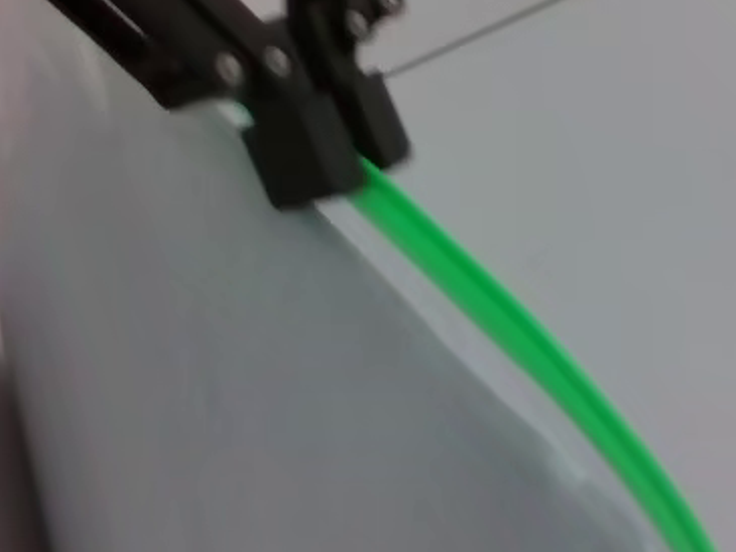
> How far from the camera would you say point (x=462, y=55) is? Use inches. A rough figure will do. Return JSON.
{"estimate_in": 22}
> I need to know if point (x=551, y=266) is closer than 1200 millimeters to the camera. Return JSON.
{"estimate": true}
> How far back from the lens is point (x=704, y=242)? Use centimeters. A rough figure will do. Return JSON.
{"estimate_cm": 49}
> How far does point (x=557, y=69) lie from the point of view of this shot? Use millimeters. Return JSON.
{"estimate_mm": 547}
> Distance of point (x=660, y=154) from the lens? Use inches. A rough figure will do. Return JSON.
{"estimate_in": 20}
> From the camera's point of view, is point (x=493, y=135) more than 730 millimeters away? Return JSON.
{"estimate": false}
